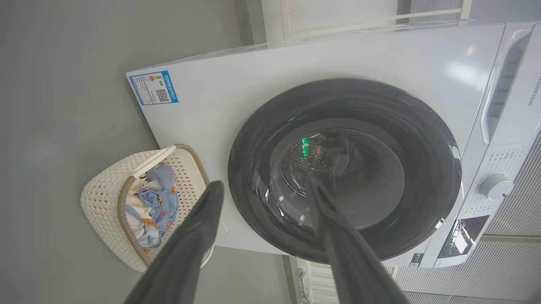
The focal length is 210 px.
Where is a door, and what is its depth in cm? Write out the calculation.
Pixel: (253, 139)
Edges: (228, 178), (457, 162)
Span in pixels = √((457 - 228)² + (178 - 162)²) = 230 px
Actual span ≈ 44.4 cm
Depth = focal length · actual span / span in pixels = 210 · 44.4 / 230 = 40.5 cm
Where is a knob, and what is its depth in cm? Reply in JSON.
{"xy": [495, 186], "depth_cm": 38.4}
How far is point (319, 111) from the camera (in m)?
0.37
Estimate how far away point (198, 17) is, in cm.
71.5
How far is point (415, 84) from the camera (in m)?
0.33
